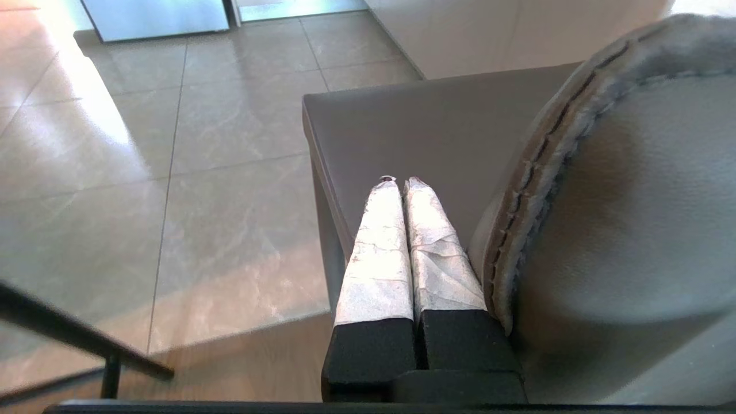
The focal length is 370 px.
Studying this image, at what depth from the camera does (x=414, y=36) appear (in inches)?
58.68

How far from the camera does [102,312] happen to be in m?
0.886

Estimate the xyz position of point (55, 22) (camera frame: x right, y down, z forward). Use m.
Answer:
(-1.767, -1.057, 2.050)

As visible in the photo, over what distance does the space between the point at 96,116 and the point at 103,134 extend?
0.154 metres

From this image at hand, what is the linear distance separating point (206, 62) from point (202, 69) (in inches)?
2.52

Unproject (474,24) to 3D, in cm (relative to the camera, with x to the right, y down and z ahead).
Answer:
(29.5, -53.1, 104.7)

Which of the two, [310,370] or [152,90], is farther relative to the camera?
[152,90]

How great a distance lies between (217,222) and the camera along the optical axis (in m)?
1.086

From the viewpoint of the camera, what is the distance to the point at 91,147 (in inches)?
51.86

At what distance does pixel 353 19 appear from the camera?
83.12 inches

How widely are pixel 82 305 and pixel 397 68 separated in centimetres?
148.0

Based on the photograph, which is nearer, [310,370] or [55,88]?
[310,370]

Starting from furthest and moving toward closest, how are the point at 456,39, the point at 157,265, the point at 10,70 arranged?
the point at 10,70 → the point at 456,39 → the point at 157,265

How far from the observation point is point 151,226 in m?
1.073

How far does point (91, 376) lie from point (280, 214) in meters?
0.586

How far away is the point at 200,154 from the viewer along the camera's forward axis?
4.256ft

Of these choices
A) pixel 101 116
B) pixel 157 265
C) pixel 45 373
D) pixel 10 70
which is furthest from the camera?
pixel 10 70

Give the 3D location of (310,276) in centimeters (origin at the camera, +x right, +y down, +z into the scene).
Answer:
(-15.7, 17.1, 96.5)

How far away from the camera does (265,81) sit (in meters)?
1.647

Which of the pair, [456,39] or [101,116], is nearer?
[456,39]

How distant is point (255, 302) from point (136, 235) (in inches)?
17.21

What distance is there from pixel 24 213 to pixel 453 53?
55.79 inches

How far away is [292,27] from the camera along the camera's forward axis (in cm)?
203.7
